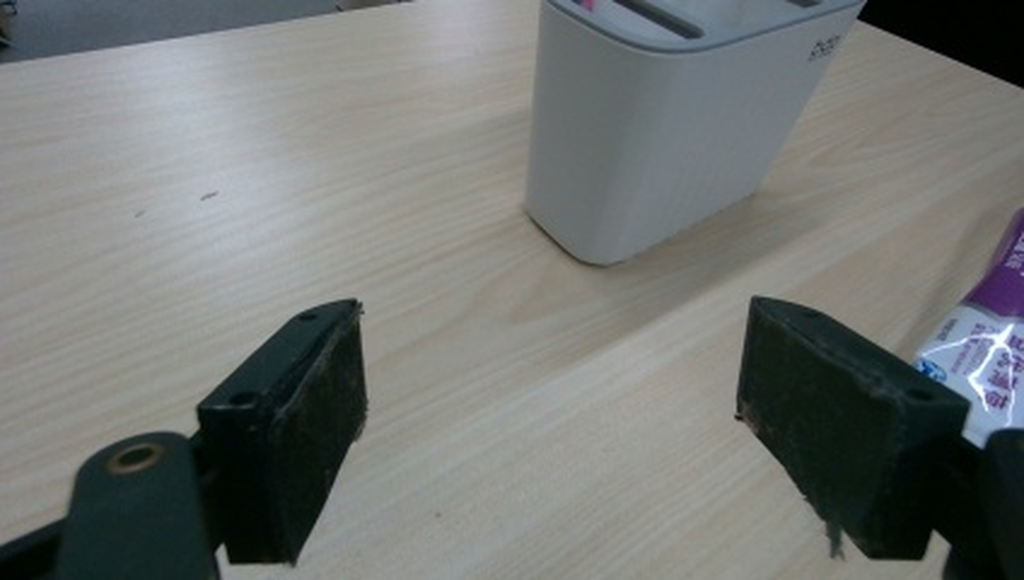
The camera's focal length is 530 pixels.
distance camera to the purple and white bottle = 8.8 in.
